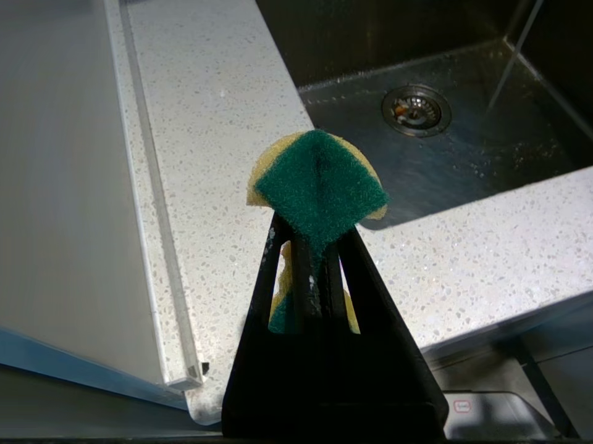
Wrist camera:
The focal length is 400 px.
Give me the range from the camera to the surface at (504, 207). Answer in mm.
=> That's 357 mm.
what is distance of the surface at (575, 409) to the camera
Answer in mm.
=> 913 mm.
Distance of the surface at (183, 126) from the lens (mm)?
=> It's roughly 399 mm from the lens.
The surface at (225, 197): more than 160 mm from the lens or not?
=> yes
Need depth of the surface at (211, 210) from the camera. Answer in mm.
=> I'd estimate 355 mm.
